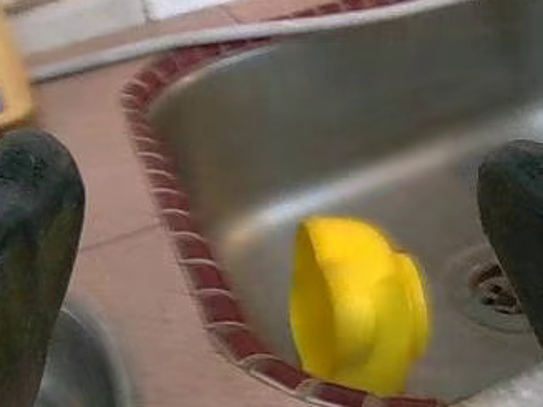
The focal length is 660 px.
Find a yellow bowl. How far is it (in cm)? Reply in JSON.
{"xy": [359, 304], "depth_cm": 30.8}
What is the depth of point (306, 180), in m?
0.507
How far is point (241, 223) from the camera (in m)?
0.473
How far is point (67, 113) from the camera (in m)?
0.393
